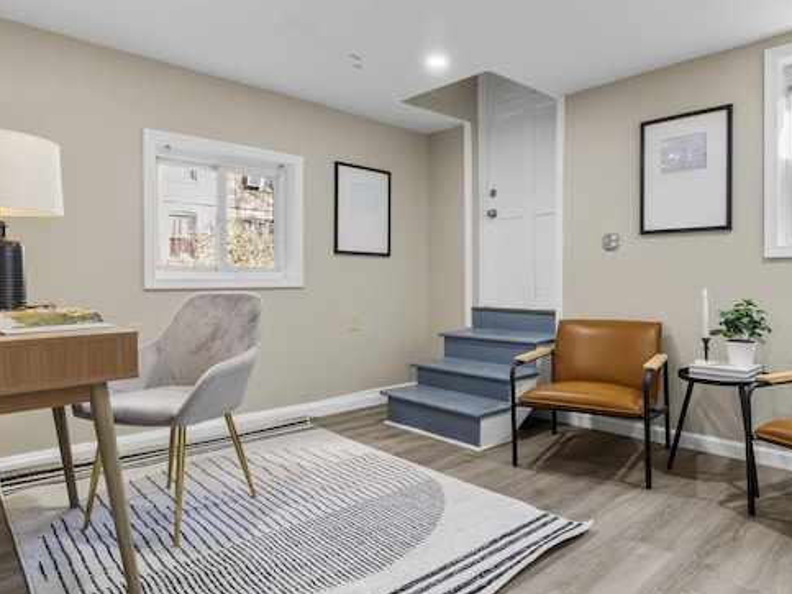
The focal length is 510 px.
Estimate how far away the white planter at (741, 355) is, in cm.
258.2
